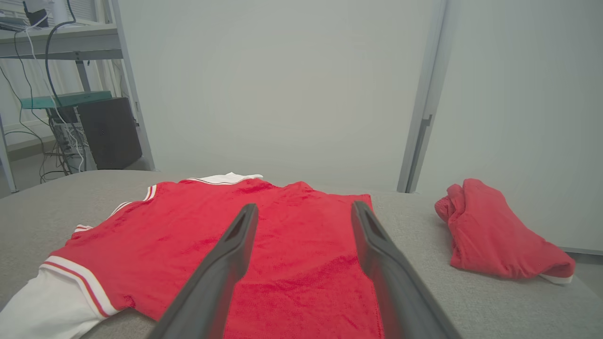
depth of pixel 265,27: 67.0 cm
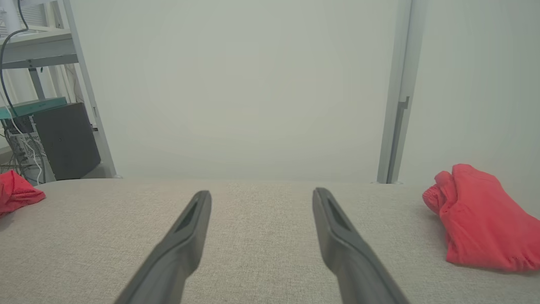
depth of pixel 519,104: 69.0 cm
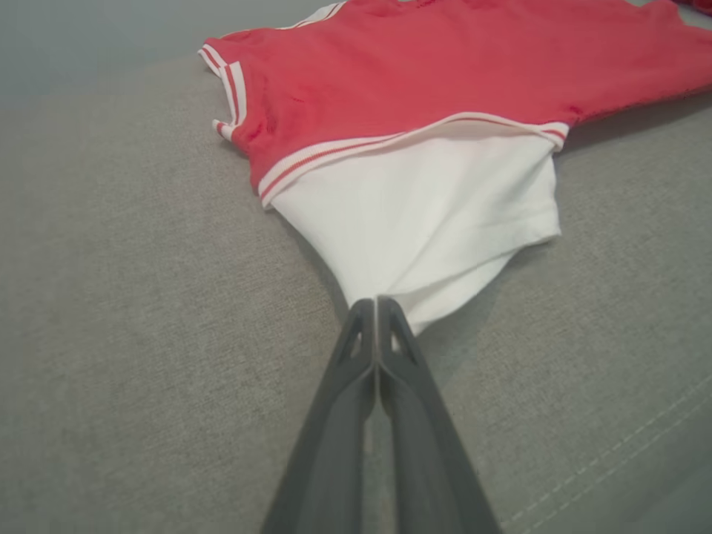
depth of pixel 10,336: 15.3 cm
